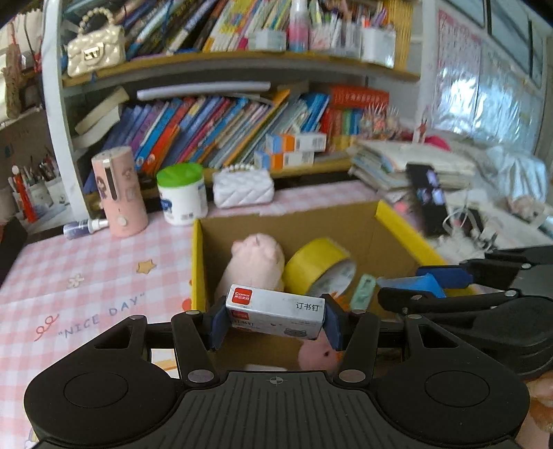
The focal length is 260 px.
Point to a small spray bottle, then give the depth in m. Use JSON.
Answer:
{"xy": [85, 226], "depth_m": 0.426}

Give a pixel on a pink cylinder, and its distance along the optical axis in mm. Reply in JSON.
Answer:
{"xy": [119, 193], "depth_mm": 390}

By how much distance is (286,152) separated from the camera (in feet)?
1.941

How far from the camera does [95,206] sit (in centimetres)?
46.6

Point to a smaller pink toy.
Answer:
(318, 354)

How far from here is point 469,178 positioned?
0.499 metres

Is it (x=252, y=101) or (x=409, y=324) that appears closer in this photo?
(x=409, y=324)

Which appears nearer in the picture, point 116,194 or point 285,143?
point 116,194

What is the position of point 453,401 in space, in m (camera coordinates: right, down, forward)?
(0.042, 0.039, 0.042)

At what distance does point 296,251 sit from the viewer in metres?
0.291

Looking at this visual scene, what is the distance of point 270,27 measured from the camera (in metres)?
0.451

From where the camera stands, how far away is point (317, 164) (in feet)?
2.086

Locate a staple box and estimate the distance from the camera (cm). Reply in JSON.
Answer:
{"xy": [275, 314], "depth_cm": 11.9}

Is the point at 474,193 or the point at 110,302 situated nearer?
the point at 110,302

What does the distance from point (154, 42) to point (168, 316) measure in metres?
0.524

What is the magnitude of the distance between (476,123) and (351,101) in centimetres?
122.7

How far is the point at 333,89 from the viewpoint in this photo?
620mm

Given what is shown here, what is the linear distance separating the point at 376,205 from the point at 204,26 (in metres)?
0.517

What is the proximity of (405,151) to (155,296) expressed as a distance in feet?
1.890

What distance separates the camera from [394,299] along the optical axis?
0.539 feet

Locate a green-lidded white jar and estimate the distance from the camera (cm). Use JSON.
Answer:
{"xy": [181, 193], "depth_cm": 42.8}

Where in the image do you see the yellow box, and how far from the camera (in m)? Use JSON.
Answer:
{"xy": [197, 263], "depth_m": 0.216}

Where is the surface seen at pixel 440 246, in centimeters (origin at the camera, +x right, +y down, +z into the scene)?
(31.1, 1.5, 42.4)
